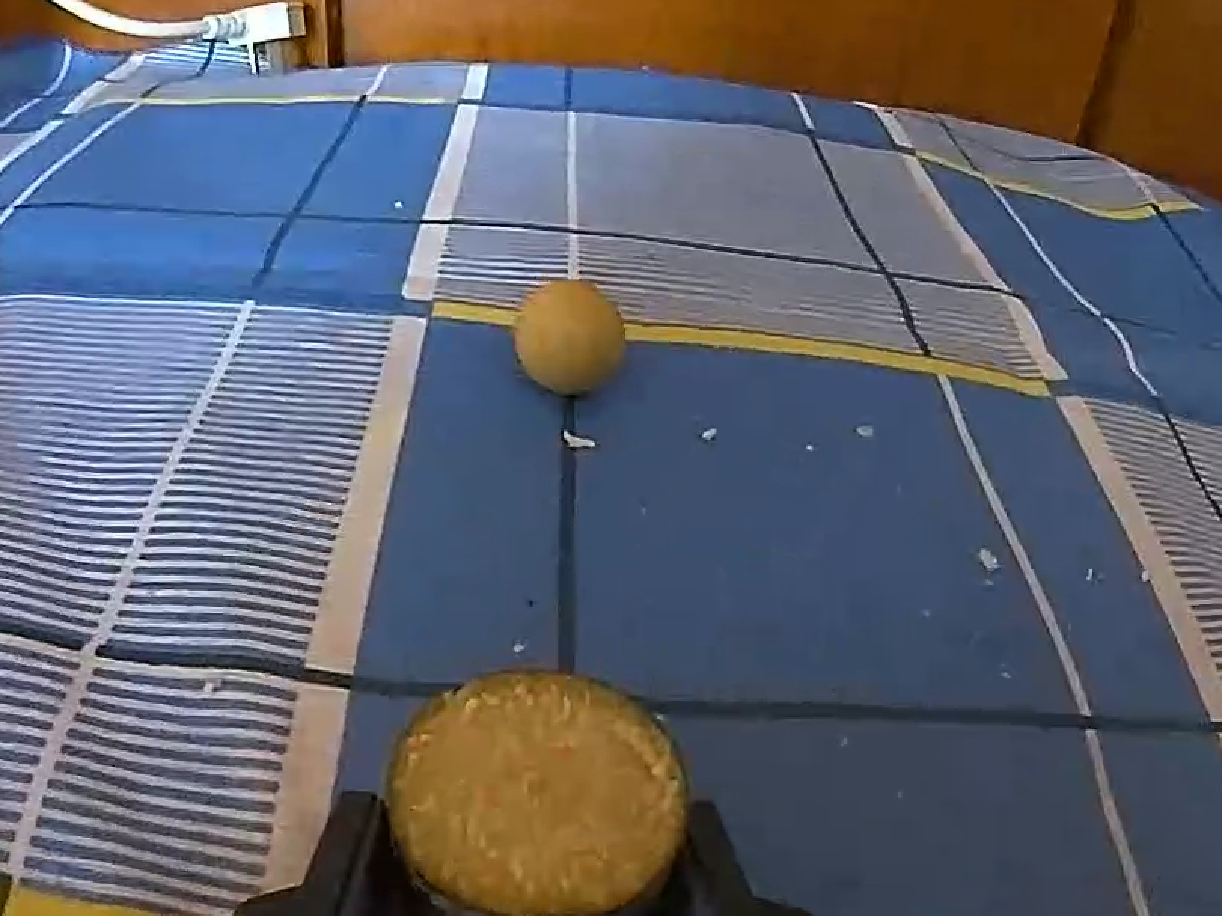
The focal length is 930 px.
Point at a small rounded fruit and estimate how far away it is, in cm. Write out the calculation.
Position in the image: (570, 332)
Edge pixels: (528, 296), (609, 377)
Size in the image = √((609 − 528)² + (377 − 296)²) = 115 px
Physical size ≈ 2.4 cm
Distance = focal length × physical size / size in the image = 930 × 2.4 / 115 = 19.4 cm
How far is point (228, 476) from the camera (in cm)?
16.9
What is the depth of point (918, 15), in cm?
34.5
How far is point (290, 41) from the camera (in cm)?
35.6
